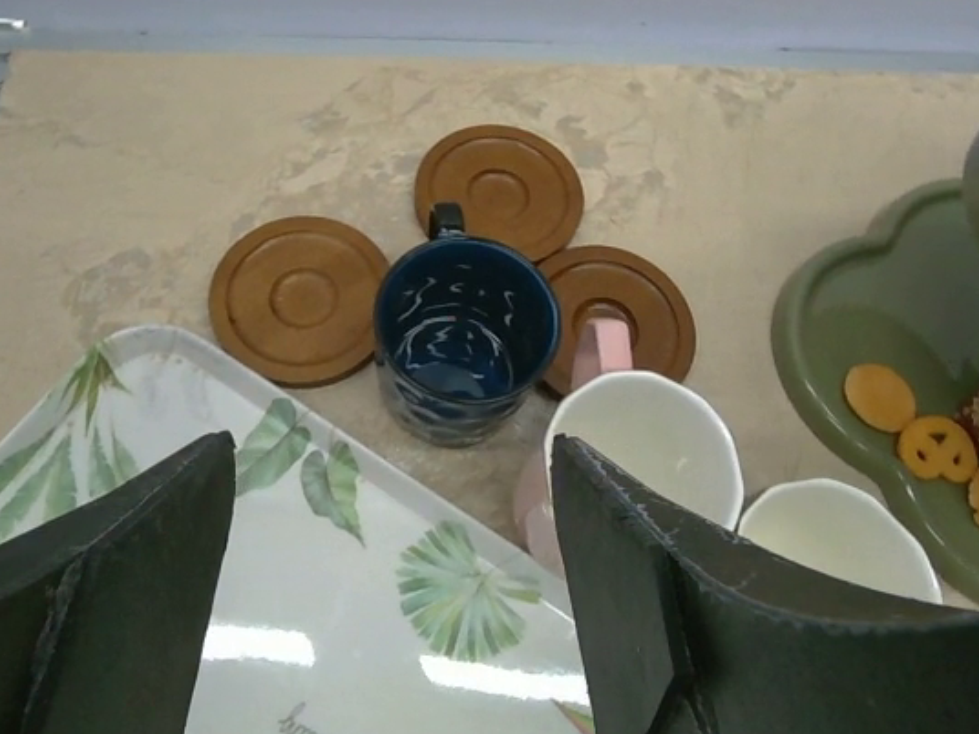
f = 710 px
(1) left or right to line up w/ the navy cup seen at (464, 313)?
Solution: Right.
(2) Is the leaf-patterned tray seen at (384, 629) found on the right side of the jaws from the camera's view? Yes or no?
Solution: No.
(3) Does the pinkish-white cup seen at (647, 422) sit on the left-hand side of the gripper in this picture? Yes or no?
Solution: No.
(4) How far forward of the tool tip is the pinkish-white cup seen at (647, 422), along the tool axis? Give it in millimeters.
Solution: Approximately 97 mm.
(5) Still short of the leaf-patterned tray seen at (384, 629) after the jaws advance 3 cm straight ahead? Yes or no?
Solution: Yes.
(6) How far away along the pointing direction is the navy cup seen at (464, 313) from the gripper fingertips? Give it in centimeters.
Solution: Approximately 18.4 cm.
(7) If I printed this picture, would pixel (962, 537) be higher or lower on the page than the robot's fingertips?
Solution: Lower.
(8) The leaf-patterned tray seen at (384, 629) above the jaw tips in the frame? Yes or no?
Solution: No.
